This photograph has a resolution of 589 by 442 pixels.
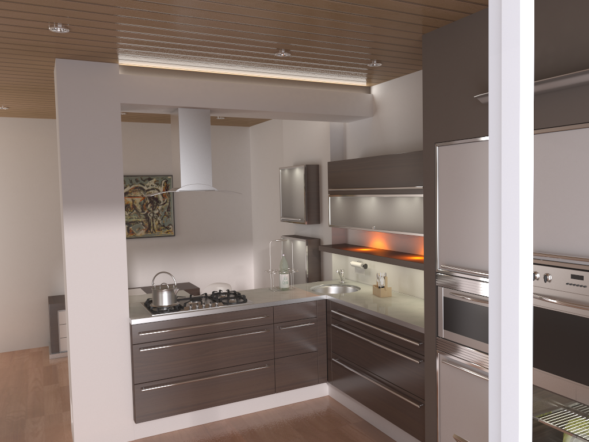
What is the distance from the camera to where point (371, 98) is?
14.8 feet

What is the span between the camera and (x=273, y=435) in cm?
375

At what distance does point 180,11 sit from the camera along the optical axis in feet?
8.44

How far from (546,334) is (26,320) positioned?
567 cm

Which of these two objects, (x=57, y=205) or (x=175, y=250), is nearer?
(x=57, y=205)

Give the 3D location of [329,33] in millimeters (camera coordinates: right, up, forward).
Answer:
(203, 1094, 2972)

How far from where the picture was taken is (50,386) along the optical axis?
4.81 meters

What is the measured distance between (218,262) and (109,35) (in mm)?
4418

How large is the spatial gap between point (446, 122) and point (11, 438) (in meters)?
3.79

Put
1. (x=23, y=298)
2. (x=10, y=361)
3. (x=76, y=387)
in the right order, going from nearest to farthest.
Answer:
(x=76, y=387), (x=10, y=361), (x=23, y=298)

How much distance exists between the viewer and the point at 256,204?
7062 millimetres

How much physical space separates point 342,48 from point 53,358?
461 cm

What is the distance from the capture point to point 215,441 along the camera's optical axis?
367 centimetres

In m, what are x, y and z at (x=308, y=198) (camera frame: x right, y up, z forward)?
(0.14, 0.22, 5.11)

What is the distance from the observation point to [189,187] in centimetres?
389

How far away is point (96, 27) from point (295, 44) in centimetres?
115

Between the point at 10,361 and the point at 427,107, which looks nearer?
the point at 427,107

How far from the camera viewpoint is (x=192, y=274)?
270 inches

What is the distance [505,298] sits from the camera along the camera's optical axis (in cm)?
54

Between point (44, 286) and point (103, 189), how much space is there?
316cm

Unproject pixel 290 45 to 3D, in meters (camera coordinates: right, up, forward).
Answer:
(-0.03, 1.10, 3.21)

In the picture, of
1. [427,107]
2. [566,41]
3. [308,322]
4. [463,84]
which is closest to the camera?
[566,41]

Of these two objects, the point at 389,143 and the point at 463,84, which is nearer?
the point at 463,84
